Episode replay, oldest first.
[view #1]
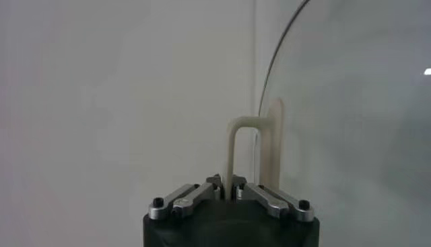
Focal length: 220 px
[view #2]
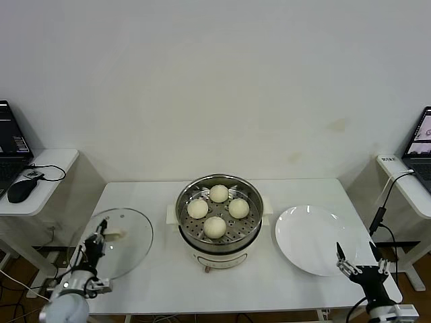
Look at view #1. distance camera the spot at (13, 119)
around 21.3 inches
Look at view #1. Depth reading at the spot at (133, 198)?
around 22.9 inches
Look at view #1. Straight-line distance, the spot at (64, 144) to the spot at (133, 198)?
around 8.7 inches
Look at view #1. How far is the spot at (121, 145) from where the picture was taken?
around 22.3 inches
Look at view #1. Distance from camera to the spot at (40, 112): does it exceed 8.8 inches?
yes
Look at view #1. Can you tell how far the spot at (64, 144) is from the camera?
around 21.9 inches
